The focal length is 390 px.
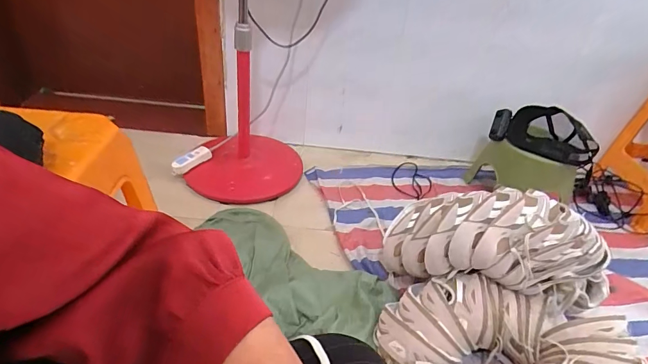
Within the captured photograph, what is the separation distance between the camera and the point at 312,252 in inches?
45.08

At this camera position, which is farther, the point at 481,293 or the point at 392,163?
the point at 392,163

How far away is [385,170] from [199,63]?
108.8 centimetres

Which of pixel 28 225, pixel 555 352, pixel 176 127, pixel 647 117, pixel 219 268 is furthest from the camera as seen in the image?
pixel 176 127

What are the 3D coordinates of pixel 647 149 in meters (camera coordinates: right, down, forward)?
(1.265, -0.127, 1.509)

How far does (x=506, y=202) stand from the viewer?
78.5cm

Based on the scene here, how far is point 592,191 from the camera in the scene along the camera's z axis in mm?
1433

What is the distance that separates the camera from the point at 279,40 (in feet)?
4.694

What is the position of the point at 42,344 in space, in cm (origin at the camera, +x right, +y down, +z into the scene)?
(-16.4, 9.5, 22.5)

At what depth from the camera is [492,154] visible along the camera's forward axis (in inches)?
54.22

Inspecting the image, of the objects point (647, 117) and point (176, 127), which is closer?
point (647, 117)

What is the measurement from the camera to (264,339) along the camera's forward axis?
0.236 m

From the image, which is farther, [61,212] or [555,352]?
[555,352]

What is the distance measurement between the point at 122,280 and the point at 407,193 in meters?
1.295

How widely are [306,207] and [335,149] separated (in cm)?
47.3

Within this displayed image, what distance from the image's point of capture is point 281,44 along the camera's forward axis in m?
1.444

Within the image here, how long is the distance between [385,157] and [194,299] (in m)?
1.431

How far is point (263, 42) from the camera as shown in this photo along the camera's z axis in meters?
1.492

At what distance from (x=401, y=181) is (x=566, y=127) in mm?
562

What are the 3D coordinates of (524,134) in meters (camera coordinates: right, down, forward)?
(0.637, -0.152, 1.226)

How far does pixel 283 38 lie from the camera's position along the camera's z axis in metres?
1.426

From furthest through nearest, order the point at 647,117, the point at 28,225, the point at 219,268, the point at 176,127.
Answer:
1. the point at 176,127
2. the point at 647,117
3. the point at 219,268
4. the point at 28,225

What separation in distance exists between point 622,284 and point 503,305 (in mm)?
502
